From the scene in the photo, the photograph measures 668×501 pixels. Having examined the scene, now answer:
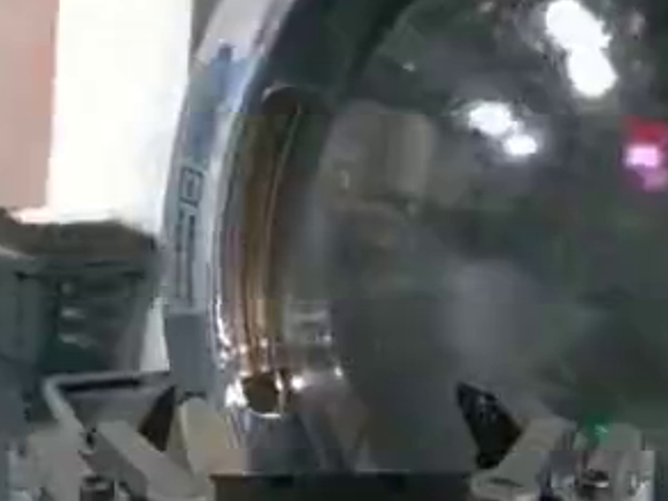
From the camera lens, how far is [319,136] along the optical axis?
48.0 cm

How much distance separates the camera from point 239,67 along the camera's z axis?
17.52 inches

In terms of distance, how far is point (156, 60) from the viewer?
6.047 feet

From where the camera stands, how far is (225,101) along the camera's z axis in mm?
452

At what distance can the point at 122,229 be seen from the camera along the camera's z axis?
1.806 meters

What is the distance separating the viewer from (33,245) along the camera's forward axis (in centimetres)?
156.5

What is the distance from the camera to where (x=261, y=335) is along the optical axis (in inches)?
19.29

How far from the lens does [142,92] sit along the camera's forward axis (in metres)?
1.881

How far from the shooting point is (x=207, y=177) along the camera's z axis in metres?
0.464
